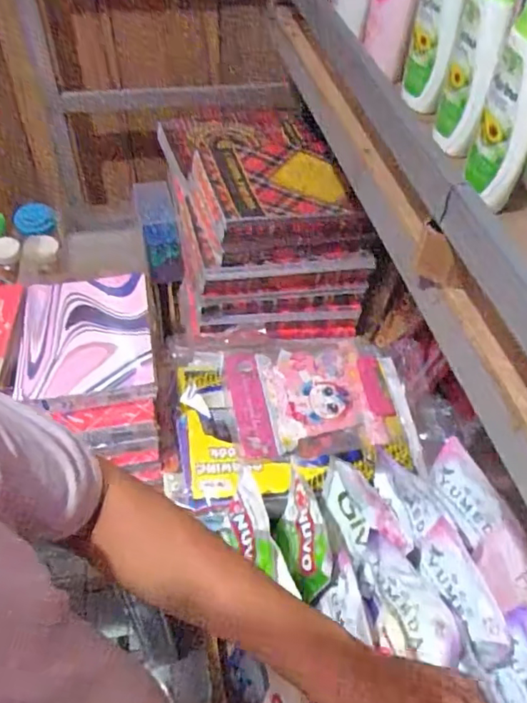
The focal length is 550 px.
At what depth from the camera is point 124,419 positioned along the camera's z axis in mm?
649

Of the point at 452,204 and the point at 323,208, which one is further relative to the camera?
the point at 323,208

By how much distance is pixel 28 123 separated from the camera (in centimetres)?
95.5

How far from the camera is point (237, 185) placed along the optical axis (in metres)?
0.742

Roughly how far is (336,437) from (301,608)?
338 millimetres

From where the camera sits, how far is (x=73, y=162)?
0.990 metres

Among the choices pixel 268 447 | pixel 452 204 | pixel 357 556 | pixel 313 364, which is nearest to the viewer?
pixel 452 204

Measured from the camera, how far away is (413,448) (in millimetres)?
739

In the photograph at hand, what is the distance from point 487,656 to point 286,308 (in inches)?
18.67

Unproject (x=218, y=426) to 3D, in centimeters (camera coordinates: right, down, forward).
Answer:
(-6.1, 10.1, 73.2)

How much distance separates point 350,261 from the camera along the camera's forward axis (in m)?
0.780

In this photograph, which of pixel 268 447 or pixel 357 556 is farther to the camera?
pixel 268 447

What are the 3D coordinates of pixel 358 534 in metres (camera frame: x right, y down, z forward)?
(0.108, 0.209, 0.623)

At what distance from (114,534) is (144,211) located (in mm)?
659

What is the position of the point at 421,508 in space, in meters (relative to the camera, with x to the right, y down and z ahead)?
(0.174, 0.172, 0.601)

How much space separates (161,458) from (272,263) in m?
0.294

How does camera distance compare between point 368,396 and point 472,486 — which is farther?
point 368,396

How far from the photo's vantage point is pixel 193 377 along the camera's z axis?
0.770 m

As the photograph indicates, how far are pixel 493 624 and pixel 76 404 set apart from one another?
1.611 ft

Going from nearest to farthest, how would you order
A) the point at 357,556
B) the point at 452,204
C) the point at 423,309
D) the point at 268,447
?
the point at 452,204, the point at 423,309, the point at 357,556, the point at 268,447

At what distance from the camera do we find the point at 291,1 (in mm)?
681

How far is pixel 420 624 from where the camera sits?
0.534 m

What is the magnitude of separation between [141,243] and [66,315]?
10.51 inches
